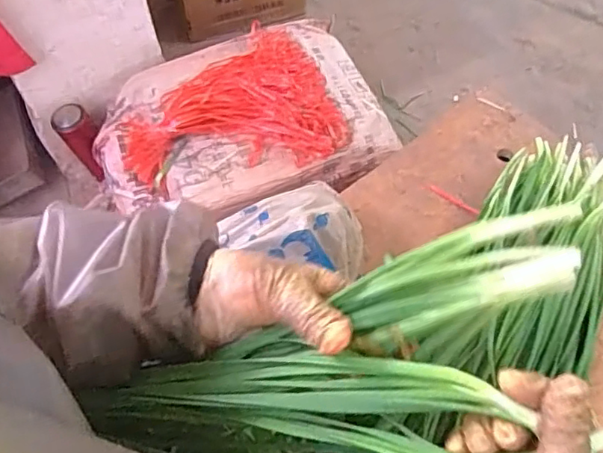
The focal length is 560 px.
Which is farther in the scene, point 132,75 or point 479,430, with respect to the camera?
point 132,75

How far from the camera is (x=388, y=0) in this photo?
1.50 m

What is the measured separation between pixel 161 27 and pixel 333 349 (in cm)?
130.4

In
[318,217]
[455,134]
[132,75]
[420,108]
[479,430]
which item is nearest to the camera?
[479,430]

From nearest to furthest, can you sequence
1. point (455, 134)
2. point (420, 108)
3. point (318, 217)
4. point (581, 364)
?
point (318, 217) → point (581, 364) → point (455, 134) → point (420, 108)

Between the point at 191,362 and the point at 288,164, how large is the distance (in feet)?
1.97

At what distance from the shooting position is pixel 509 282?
318 mm

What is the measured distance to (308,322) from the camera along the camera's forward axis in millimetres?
323

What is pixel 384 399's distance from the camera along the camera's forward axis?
0.32 metres

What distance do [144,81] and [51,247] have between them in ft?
2.57

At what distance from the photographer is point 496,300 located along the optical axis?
31.7cm

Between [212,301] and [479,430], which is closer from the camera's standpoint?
[479,430]

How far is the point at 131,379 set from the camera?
0.37 metres

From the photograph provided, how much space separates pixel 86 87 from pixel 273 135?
14.80 inches

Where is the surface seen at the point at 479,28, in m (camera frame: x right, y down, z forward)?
(0.442, -0.491, 1.361)

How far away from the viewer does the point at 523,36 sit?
134.9 cm

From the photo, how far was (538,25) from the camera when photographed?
138.0cm

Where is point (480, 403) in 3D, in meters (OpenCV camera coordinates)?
(0.095, 0.094, 0.303)

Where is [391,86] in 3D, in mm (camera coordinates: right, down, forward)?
(211, -330, 1305)

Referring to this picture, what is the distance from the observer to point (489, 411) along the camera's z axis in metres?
0.30

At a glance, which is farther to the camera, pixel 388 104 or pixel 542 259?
pixel 388 104

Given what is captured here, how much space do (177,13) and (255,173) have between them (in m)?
0.70

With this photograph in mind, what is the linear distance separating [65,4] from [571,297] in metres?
0.86
